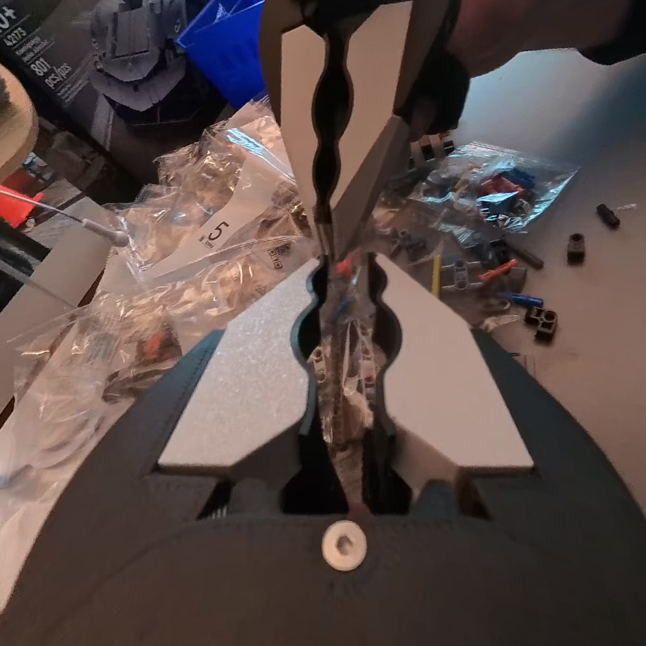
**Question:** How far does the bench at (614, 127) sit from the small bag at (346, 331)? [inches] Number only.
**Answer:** 9.1

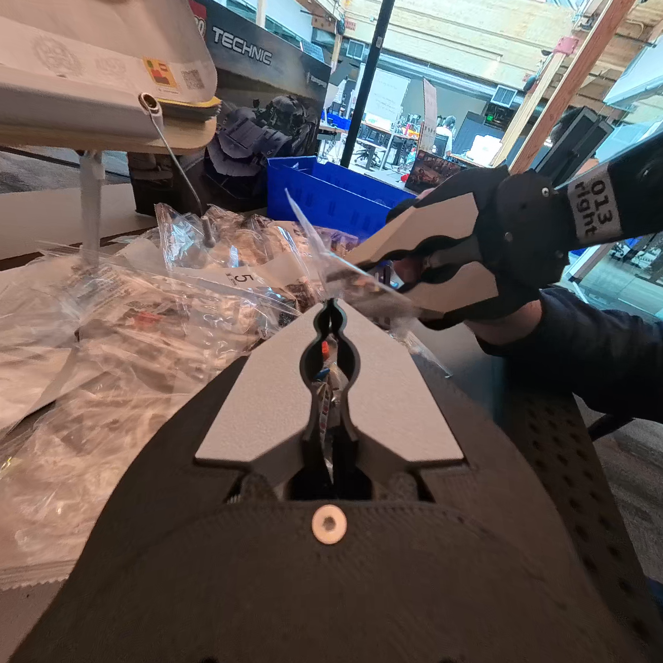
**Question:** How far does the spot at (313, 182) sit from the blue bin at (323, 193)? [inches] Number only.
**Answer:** 1.0

